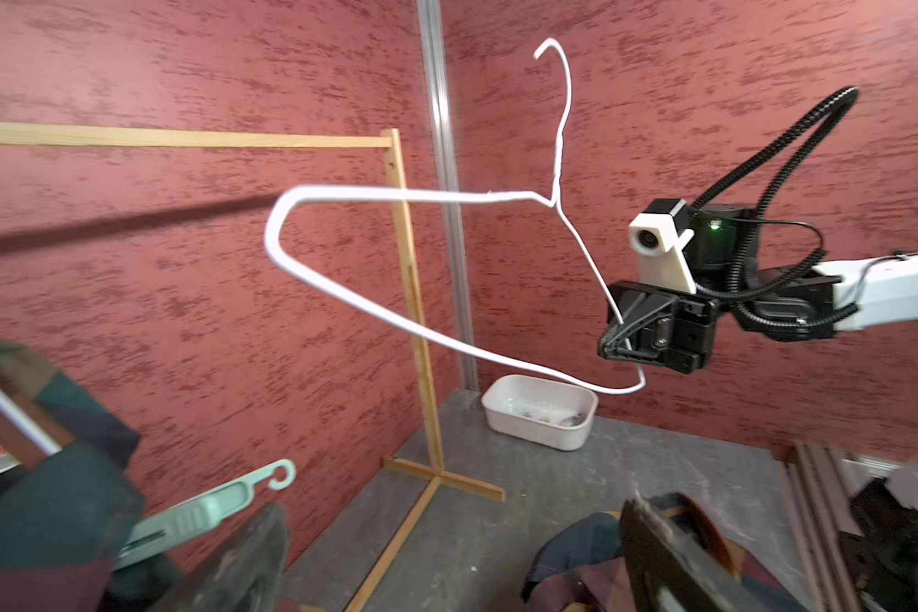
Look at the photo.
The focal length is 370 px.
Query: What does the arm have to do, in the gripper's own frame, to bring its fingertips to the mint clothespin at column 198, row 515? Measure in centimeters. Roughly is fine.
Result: Left: 10 cm, down: 5 cm, forward: 4 cm
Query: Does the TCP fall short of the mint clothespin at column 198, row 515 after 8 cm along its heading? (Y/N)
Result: N
